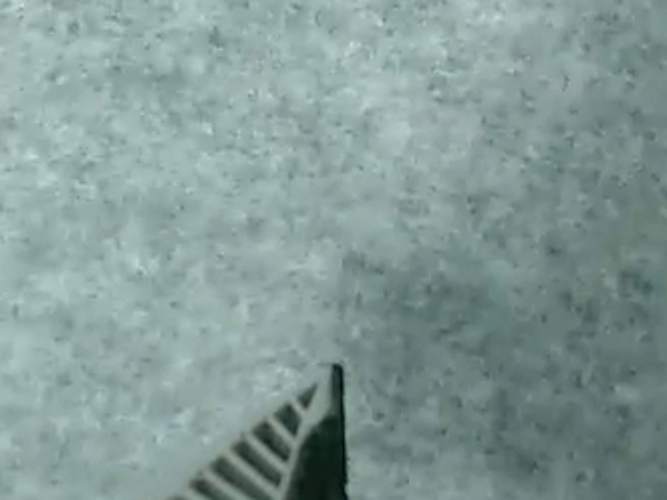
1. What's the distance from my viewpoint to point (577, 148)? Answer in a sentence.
The camera is 0.17 m from point (577, 148).
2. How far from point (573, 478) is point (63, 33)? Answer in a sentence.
My estimate is 0.12 m.
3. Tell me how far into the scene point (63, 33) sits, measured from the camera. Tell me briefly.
Somewhere near 0.16 m.
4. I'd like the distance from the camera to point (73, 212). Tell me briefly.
0.16 m.
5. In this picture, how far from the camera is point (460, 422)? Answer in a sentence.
I'd say 0.16 m.
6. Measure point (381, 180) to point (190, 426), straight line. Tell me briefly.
About 0.05 m.
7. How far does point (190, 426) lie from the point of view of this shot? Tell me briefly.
Estimated at 0.16 m.
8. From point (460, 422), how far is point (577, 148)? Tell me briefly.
About 0.06 m.
